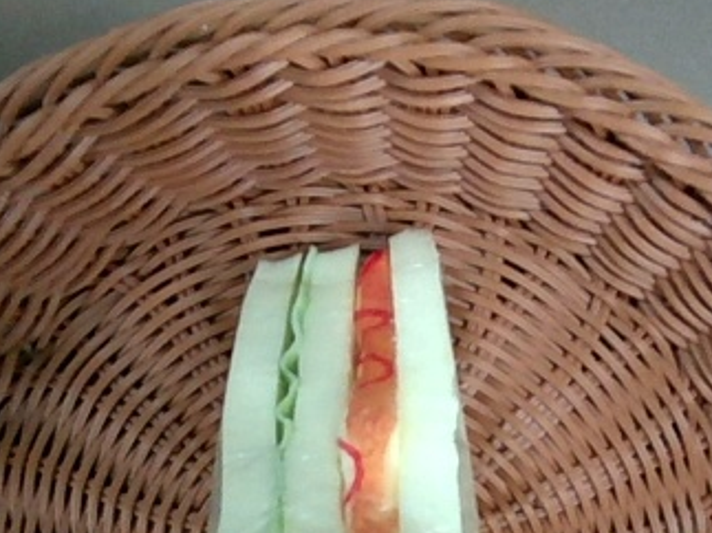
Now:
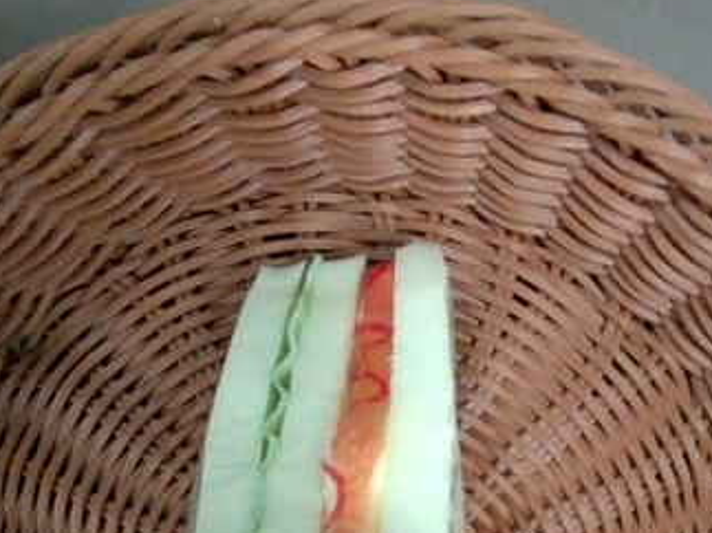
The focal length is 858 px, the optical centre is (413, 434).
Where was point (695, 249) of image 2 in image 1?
[672, 225]
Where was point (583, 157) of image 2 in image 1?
[560, 141]
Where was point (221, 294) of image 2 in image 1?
[221, 288]
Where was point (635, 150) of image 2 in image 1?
[609, 132]
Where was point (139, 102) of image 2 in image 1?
[135, 108]
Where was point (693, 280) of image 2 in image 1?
[672, 255]
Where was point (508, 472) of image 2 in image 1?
[503, 448]
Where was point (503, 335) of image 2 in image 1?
[493, 317]
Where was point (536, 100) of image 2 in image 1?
[512, 88]
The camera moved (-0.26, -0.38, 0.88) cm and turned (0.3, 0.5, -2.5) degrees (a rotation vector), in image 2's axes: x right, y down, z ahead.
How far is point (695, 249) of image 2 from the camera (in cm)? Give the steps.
Match in image 1: (672, 225)
Lens distortion: small
With the camera's turn undone = (672, 225) rotated by (-0.3, -0.5, 2.5) degrees = (672, 242)
Parallax in x = 672 − 695 = -23 px
Pixels from centre = 672 − 413 = 259 px
Depth = (focal length × move right − pixels from centre × move ahead) / parallax = (858 × (-0.26) − 259 × 0.88) / (-23) = (-223.08 − 227.92) / (-23) = -451 / (-23) = 19.6 cm
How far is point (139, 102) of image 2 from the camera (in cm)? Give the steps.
Match in image 1: (135, 108)
Lens distortion: small
With the camera's turn undone = (135, 108) rotated by (-0.3, -0.5, 2.5) degrees = (142, 100)
Parallax in x = 142 − 139 = 3 px, too small to triangulate
Depth by eye ≈ 17.3 cm
